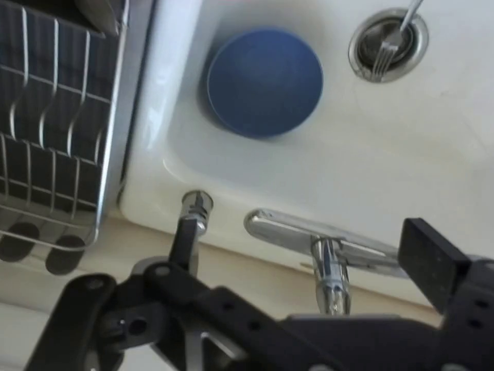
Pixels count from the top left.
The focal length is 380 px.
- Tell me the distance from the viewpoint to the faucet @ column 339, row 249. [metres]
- 0.536 m
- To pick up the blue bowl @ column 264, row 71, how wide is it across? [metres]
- 0.167 m
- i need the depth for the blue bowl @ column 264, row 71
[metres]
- 0.549 m
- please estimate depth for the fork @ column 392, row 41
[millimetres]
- 570 mm
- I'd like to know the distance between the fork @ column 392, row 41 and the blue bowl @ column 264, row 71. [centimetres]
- 20.3 cm
